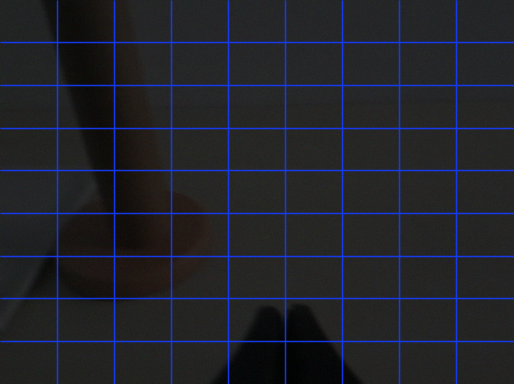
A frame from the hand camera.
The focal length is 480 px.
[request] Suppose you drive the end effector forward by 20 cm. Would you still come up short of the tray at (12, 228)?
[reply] Yes
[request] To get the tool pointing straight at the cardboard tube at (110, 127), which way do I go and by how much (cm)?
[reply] 11.7 to the left; 1.2 up
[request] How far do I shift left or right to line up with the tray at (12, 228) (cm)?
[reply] 25.0 to the left
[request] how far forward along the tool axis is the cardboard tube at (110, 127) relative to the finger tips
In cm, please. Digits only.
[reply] 22.6
